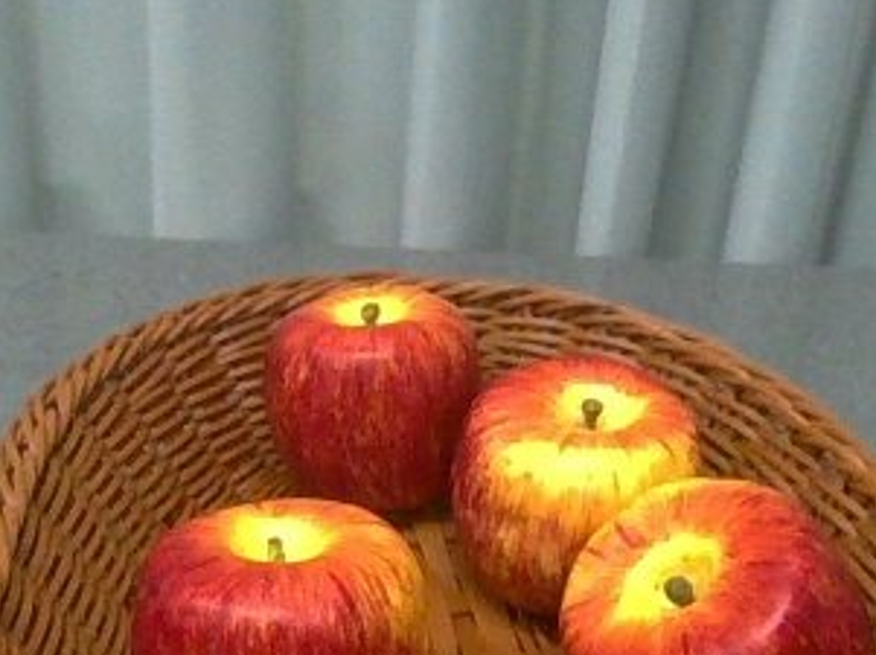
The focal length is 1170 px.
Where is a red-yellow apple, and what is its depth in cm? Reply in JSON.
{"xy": [571, 438], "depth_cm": 31.1}
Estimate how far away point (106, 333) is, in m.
0.539
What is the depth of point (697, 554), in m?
0.260
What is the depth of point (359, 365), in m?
0.342
